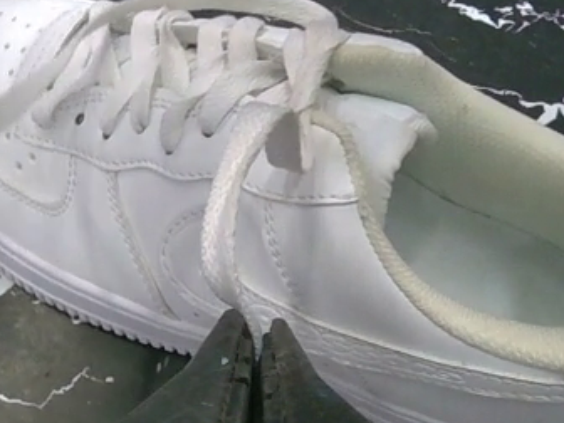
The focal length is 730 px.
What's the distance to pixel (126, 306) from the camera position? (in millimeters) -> ~231 mm
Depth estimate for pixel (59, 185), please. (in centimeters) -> ~22.5 cm
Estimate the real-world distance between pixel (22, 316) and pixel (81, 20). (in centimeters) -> ~10.9 cm
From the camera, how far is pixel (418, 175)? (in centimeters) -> ~21.0 cm
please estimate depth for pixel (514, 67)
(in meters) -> ~0.310 m
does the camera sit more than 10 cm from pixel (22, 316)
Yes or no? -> yes
